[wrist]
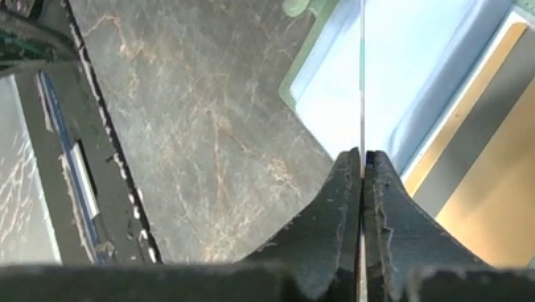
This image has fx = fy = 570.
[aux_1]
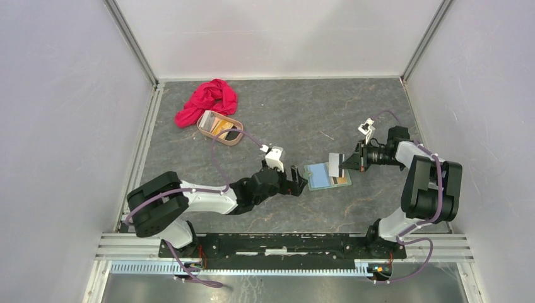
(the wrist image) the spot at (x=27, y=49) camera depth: 239 mm
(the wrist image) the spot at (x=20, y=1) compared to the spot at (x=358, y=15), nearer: The spot at (x=358, y=15)
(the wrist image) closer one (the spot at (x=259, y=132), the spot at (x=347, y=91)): The spot at (x=347, y=91)
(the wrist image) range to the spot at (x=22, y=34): 230 mm
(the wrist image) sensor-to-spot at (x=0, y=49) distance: 243 mm
